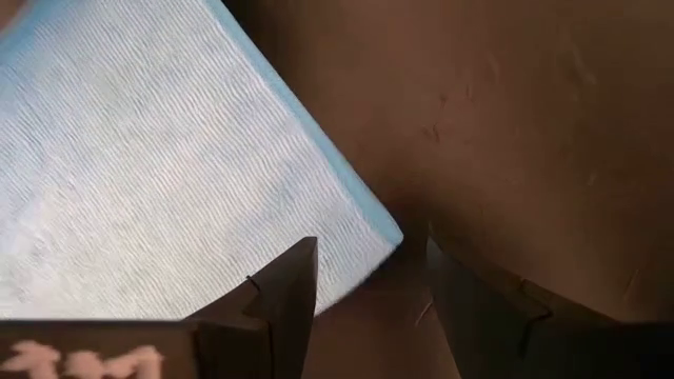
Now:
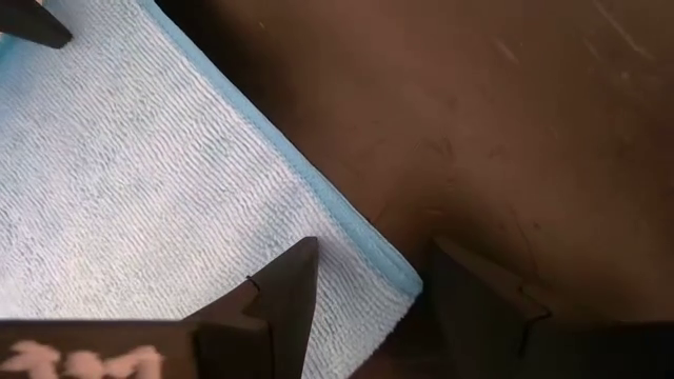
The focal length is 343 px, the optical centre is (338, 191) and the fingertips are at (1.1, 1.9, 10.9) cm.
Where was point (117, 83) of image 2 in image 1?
[152, 35]
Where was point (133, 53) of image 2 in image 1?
[170, 11]
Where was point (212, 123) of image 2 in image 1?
[242, 87]
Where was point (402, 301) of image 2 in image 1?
[387, 247]
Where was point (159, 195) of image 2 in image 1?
[189, 144]
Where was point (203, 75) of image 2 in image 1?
[236, 40]
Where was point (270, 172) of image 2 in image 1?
[289, 135]
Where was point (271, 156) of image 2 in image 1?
[291, 121]
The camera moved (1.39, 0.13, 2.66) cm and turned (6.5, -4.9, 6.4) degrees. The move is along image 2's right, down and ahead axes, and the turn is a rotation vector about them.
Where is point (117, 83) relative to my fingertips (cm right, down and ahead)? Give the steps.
Same point in image 1: (152, 35)
Lens distortion: small
Corrected for the turn = (152, 35) rotated by (-6.5, 4.9, -6.4) degrees = (182, 103)
Disparity in x = 182 − 117 = 65 px
Pixels from centre = 182 − 338 = -156 px
Depth = (focal length × move right − pixels from centre × move ahead) ÷ disparity = (343 × 1.39 − (-156) × 2.66) ÷ 65 = (476.77 − (-414.96)) ÷ 65 = 891.73 ÷ 65 = 13.7 cm
Right of the camera ≈ -9.0 cm
Down from the camera ≈ -4.4 cm
From the fingertips = (right, down, depth) − fingertips = (-9.0, -4.4, 13.7) − (1.1, 1.9, 10.9) = (-10.1, -6.3, 2.8) cm
Is that point where the fingertips would close? no
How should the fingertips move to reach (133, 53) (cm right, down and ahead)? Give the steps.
Same point in image 1: (170, 11)
Lens distortion: small
Corrected for the turn = (170, 11) rotated by (-6.5, 4.9, -6.4) degrees = (197, 80)
Disparity in x = 197 − 133 = 64 px
Pixels from centre = 197 − 338 = -141 px
Depth = (focal length × move right − pixels from centre × move ahead) ÷ disparity = (343 × 1.39 − (-141) × 2.66) ÷ 64 = (476.77 − (-375.06)) ÷ 64 = 851.83 ÷ 64 = 13.3 cm
Right of the camera ≈ -8.1 cm
Down from the camera ≈ -5.5 cm
From the fingertips = (right, down, depth) − fingertips = (-8.1, -5.5, 13.3) − (1.1, 1.9, 10.9) = (-9.2, -7.4, 2.4) cm
Is that point where the fingertips would close? no
